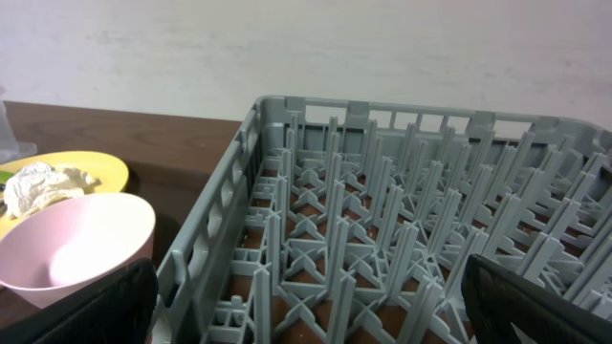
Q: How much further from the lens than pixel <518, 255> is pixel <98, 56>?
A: 10.6in.
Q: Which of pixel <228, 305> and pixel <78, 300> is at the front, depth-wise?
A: Pixel <78, 300>.
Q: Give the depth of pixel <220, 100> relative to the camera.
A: 24.4in.
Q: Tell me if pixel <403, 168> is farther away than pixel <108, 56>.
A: No.
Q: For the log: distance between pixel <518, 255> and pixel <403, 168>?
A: 7.0in.
